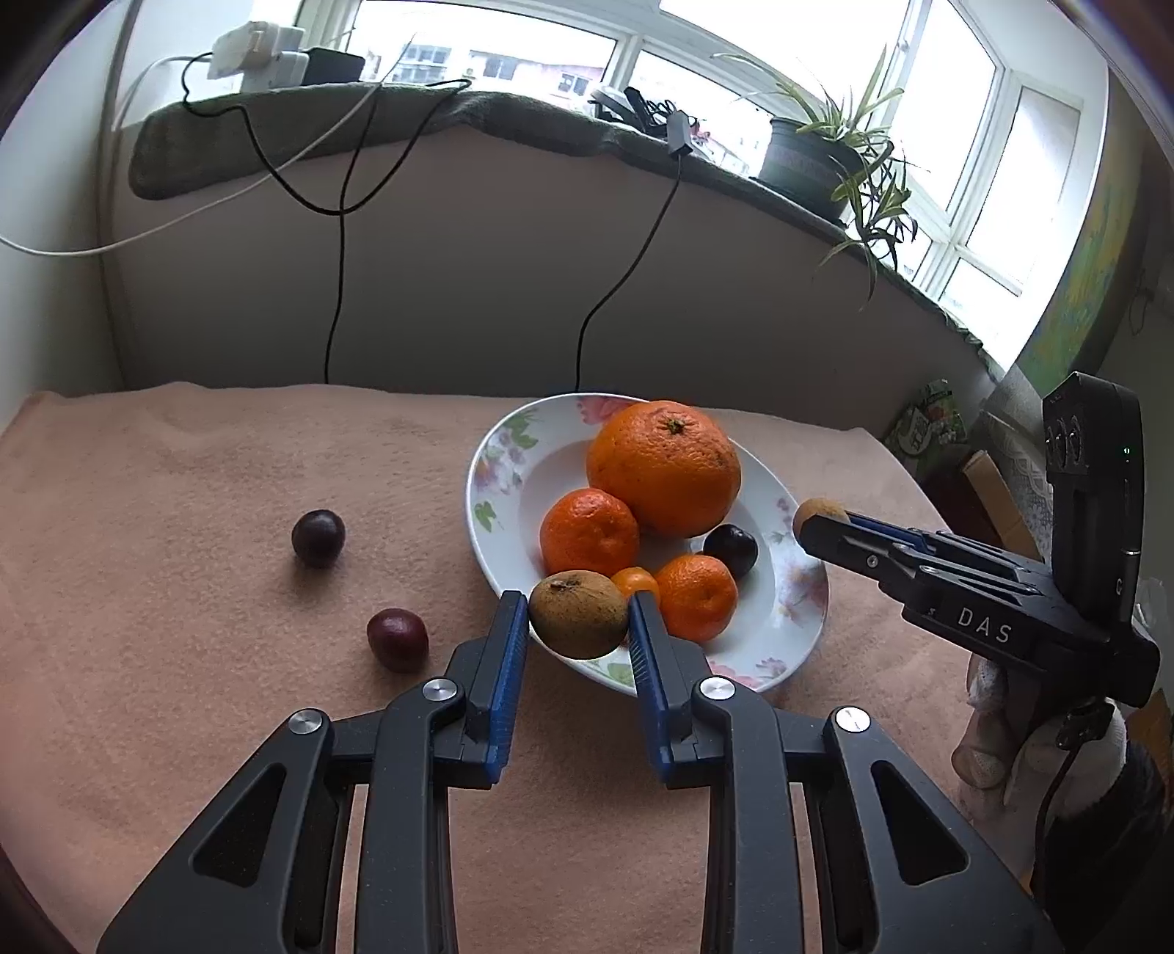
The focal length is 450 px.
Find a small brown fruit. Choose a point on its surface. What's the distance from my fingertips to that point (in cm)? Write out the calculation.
Where the fingertips would meet: at (577, 605), depth ≈ 13.1 cm
Small brown fruit: at (577, 607), depth ≈ 10.9 cm
Forward = object depth − fingertip depth = 10.9 − 13.1 = -2.2 cm
Right of the fingertips ≈ 0.0 cm
Down from the fingertips ≈ -0.5 cm
Straight-line distance = √(forward² + right² + down²) = √((-2.2)² + 0.0² + (-0.5)²) = 2.3 cm
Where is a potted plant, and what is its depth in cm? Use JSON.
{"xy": [829, 164], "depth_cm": 36.7}
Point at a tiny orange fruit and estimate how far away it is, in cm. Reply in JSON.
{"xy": [698, 591], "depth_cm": 16.7}
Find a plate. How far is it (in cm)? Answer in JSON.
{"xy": [527, 461], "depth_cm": 21.4}
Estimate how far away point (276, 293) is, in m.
0.292
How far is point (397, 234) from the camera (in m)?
0.297
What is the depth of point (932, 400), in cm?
64.8
